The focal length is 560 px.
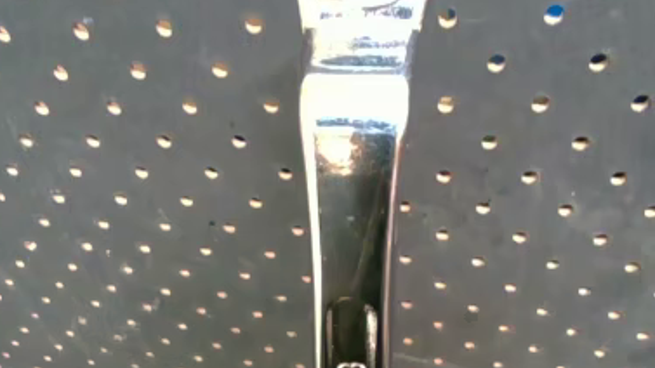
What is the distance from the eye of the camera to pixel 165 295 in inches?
9.55

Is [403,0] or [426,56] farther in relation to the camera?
[426,56]

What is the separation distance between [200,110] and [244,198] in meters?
0.036

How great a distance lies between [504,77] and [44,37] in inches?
5.19

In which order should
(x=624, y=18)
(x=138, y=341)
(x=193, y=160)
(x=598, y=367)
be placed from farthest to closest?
(x=138, y=341) > (x=598, y=367) > (x=193, y=160) > (x=624, y=18)

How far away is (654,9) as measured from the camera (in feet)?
0.441

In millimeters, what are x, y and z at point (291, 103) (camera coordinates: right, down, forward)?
(-11, -24, 168)

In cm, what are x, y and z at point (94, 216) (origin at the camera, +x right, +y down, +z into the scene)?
(-8.9, 1.3, 21.7)

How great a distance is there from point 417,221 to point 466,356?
0.269ft

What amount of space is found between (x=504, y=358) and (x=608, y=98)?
4.97 inches

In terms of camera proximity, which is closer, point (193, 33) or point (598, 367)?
point (193, 33)

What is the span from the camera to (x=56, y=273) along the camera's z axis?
245mm

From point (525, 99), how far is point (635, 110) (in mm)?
29

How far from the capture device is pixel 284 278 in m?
0.221

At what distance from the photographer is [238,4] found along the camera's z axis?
0.497 ft

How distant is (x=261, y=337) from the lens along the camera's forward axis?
0.251 metres

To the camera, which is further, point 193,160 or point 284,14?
point 193,160

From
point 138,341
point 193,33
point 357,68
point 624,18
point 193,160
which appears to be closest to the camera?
point 357,68

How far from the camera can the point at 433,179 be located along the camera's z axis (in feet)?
0.584

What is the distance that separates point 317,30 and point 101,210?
160mm

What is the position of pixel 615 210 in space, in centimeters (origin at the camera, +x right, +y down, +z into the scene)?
(9.0, 0.8, 17.4)

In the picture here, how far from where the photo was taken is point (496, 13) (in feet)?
0.465

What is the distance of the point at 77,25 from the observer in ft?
0.540
